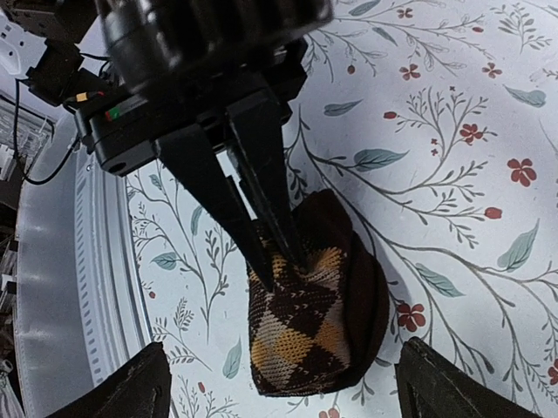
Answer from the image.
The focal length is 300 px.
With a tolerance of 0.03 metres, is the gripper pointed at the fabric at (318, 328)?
Yep.
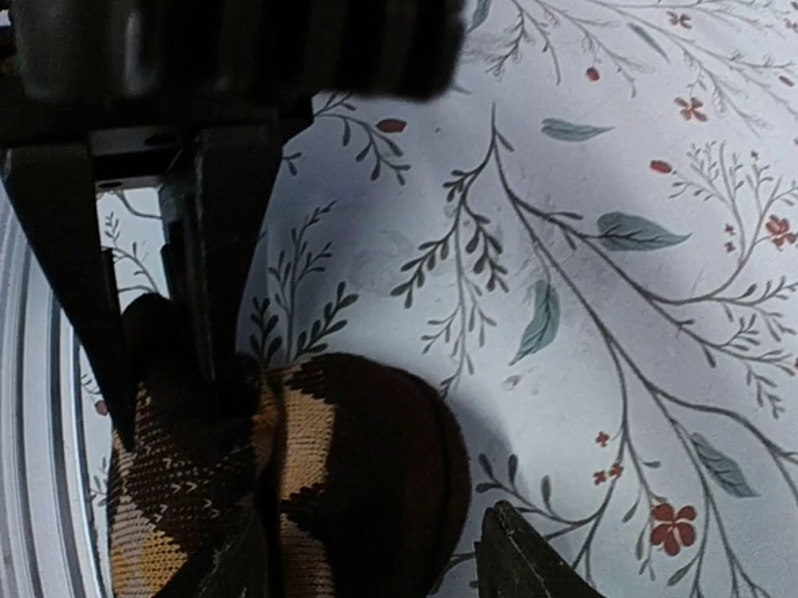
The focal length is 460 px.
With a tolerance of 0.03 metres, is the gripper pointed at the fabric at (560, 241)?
Nope.
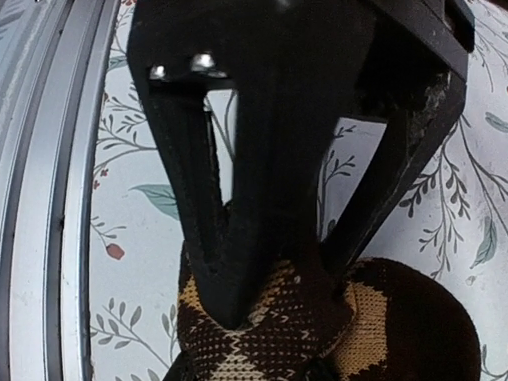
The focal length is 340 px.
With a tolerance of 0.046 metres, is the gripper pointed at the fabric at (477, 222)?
Nope.
